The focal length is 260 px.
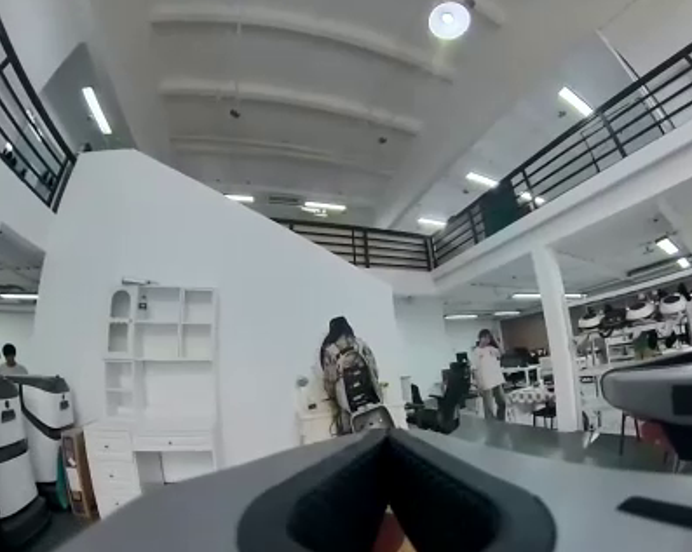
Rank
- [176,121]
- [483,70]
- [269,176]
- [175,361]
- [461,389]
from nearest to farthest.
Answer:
1. [175,361]
2. [461,389]
3. [483,70]
4. [176,121]
5. [269,176]

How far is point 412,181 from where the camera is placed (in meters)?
5.761

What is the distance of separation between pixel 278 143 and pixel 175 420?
5.685 m

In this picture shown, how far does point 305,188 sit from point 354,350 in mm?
6186

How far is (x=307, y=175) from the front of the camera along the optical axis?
22.111 ft

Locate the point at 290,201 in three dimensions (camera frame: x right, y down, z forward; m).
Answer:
(-1.562, -2.080, 7.217)

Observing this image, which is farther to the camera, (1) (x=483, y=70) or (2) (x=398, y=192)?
(2) (x=398, y=192)

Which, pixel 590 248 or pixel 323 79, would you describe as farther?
pixel 323 79

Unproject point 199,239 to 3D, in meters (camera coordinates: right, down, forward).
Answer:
(-1.472, -0.376, 2.519)

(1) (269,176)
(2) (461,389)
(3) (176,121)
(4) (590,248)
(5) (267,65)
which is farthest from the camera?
(1) (269,176)

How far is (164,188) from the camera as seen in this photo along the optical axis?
257.0cm

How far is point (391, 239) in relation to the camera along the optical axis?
503.7 cm

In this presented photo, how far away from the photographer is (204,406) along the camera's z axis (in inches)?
80.05

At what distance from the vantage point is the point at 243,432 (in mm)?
2093

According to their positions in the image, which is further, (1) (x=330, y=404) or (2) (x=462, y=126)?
(2) (x=462, y=126)

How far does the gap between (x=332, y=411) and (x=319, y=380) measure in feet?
1.234

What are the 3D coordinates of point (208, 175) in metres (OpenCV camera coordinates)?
(-3.626, -2.651, 6.439)

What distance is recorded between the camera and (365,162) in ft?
20.624

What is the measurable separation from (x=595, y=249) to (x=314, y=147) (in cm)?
596.1

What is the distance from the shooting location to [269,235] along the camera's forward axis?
2.748m

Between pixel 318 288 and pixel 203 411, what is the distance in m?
1.590

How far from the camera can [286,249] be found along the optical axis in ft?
9.047

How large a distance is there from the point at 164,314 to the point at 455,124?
209.08 inches
